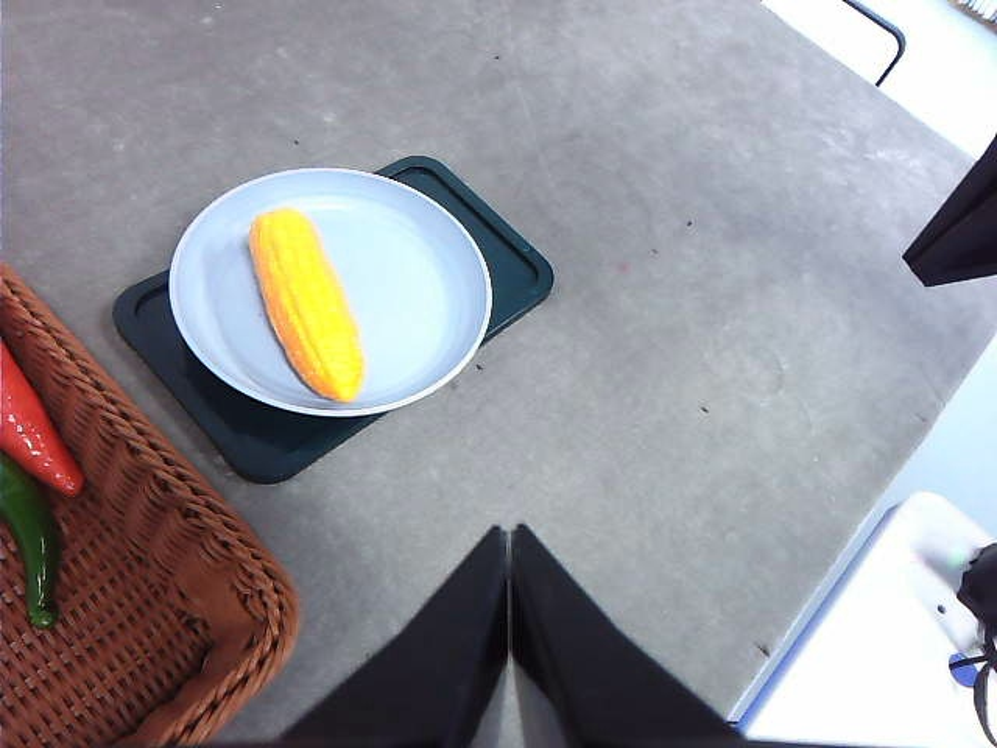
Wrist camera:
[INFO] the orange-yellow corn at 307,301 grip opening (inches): 2
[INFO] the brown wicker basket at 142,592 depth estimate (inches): 14
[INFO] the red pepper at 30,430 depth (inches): 14
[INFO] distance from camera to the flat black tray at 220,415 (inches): 17
